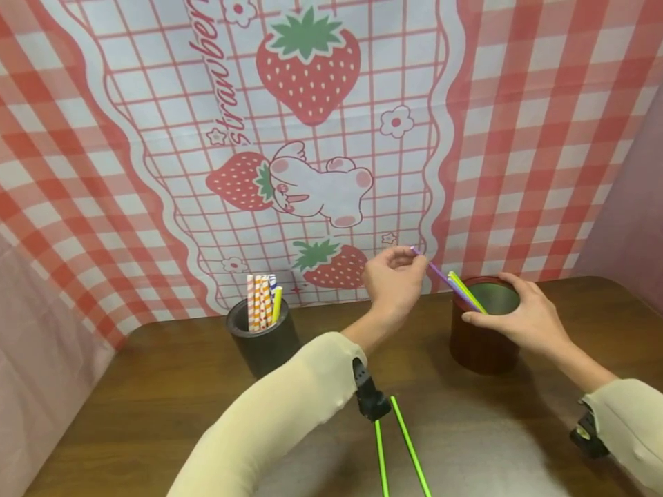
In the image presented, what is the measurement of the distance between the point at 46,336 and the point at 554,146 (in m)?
0.84

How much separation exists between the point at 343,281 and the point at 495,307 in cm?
27.1

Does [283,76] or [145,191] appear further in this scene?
[145,191]

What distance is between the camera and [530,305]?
44.0cm

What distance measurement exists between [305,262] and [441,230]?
253mm

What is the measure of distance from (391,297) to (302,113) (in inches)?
11.25

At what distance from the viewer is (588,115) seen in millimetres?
483

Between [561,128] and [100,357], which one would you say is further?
[100,357]

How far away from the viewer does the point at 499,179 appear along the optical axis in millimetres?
540

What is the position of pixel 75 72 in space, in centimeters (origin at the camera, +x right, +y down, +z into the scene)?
(-31.5, -23.9, 39.9)

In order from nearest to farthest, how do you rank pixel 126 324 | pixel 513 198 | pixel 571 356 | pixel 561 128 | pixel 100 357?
pixel 571 356 → pixel 561 128 → pixel 513 198 → pixel 100 357 → pixel 126 324

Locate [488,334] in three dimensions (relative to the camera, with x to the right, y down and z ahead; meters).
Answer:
(0.243, 0.147, 0.529)

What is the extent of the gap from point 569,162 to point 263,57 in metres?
0.47

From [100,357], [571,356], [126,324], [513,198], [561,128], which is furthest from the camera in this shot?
[126,324]

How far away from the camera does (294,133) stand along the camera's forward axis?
0.46 meters

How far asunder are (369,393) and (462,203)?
36.9 cm

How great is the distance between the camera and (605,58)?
1.437 feet

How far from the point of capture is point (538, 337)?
1.353 feet

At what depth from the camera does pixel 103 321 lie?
0.65 meters

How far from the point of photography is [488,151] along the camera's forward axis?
19.94 inches

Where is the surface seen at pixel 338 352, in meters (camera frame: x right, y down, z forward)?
(0.007, 0.118, 0.346)

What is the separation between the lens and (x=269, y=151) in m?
0.48

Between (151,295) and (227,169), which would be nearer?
(227,169)
